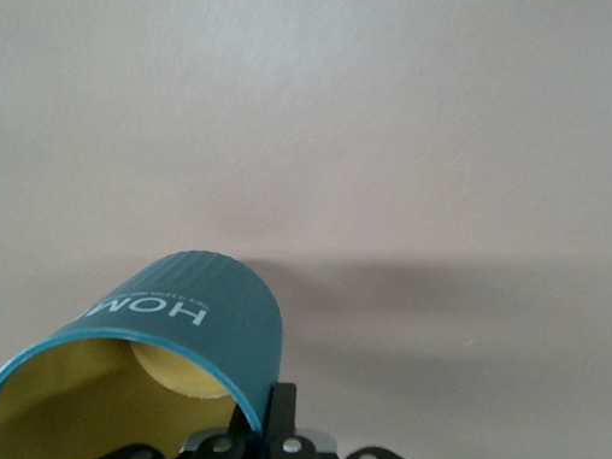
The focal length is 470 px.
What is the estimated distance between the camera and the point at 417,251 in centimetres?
26.3

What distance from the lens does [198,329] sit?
131 millimetres

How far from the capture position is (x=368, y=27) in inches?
9.66

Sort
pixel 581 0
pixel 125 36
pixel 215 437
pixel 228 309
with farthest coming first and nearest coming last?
pixel 125 36, pixel 581 0, pixel 228 309, pixel 215 437

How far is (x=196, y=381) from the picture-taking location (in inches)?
8.29

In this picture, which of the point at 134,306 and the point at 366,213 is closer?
the point at 134,306

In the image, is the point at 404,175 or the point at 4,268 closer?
the point at 404,175

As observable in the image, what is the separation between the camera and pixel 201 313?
0.139m

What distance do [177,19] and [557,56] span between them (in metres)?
0.199

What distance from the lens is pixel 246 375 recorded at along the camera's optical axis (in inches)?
5.23

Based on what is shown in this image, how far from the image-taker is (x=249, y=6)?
0.815ft

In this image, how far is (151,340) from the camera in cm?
12.0

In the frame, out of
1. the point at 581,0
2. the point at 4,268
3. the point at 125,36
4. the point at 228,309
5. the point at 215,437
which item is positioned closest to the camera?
the point at 215,437

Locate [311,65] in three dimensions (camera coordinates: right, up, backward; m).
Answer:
(0.003, 0.087, -0.251)

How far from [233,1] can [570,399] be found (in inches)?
11.55

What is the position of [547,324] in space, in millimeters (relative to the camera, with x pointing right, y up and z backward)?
(137, -54, -263)

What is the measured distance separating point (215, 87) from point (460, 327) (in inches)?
7.62

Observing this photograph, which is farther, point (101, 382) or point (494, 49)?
point (494, 49)

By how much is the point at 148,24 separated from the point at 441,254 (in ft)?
0.672

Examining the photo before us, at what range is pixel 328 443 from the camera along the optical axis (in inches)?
8.43

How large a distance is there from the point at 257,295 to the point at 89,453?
0.267 ft

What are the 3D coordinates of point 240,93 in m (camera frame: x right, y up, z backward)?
(-0.036, 0.074, -0.257)

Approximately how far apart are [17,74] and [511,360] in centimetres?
32.8
